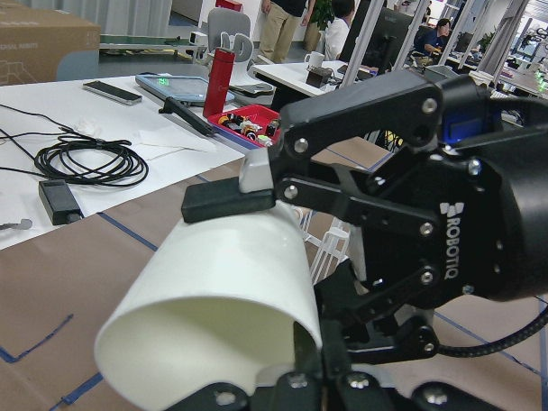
do i go right to grab the cup near (217, 312)? Answer yes or no.
no
How far forward is the cup near (217, 312), measured from the fingertips along where the gripper points? Answer in a sentence.
The forward offset of the cup near (217, 312) from the gripper's fingertips along the gripper's pointing direction is 2.8 cm.
